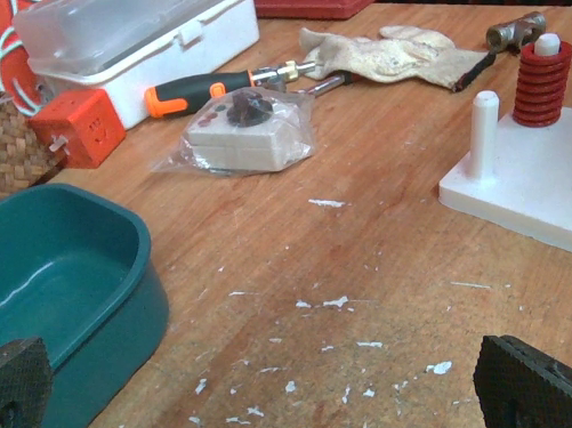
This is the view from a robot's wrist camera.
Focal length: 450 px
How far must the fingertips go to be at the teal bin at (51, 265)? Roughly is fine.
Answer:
Approximately 29 centimetres.
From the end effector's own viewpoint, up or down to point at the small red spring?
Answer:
It's up.
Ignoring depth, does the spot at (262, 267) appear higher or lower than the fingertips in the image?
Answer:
The spot at (262, 267) is higher in the image.
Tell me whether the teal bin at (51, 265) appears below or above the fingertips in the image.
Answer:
The teal bin at (51, 265) appears above the fingertips in the image.
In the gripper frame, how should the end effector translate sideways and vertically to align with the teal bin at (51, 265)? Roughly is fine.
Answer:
Shift 16 centimetres to the left and 12 centimetres down.
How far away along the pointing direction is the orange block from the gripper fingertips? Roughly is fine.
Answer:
35 centimetres forward.
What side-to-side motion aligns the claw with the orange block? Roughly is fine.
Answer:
I'd say 17 centimetres to the left.
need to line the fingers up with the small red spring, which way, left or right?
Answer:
For the small red spring, it's right.
